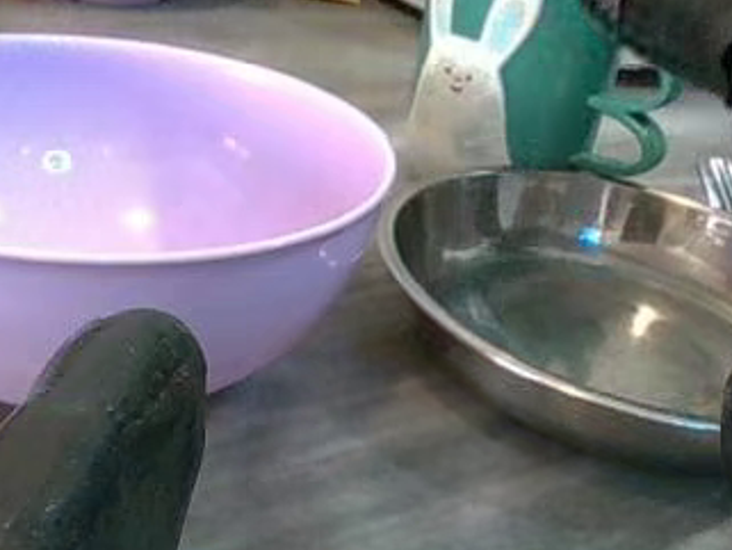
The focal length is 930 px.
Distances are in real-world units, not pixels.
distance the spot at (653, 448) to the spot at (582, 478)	2 centimetres.
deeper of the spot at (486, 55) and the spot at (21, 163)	The spot at (486, 55).
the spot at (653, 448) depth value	22 centimetres.
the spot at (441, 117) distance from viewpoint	35 centimetres.
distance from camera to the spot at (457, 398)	26 centimetres.
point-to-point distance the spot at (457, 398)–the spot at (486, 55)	14 centimetres.
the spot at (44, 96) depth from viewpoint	28 centimetres.
